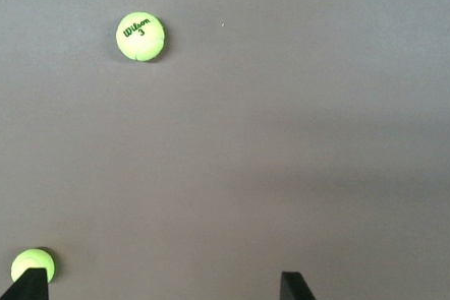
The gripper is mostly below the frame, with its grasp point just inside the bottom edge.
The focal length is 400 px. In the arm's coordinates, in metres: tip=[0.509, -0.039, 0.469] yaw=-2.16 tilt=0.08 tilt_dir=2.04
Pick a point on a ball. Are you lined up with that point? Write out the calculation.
Ball: pixel (139, 33)
Going straight down, the gripper lands at: (195, 136)
Offset right in the image ≈ -0.072 m
Offset up in the image ≈ 0.155 m
Image right, in the arm's axes = (cos(yaw), sin(yaw)) = (cos(-2.16), sin(-2.16)) = (-0.556, -0.831)
Image up, in the arm's axes = (-sin(yaw), cos(yaw)) = (0.831, -0.556)
Move = offset right · image right + offset up · image up = -0.072 · (-0.556, -0.831) + 0.155 · (0.831, -0.556) = (0.169, -0.026) m
New position = tip + move = (0.509, -0.039) + (0.169, -0.026) = (0.678, -0.065) m
Distance to move = √(0.169² + (-0.026)²) = 0.171 m
Lined up (within 0.02 m)? 0.171 ≥ 0.02, so no
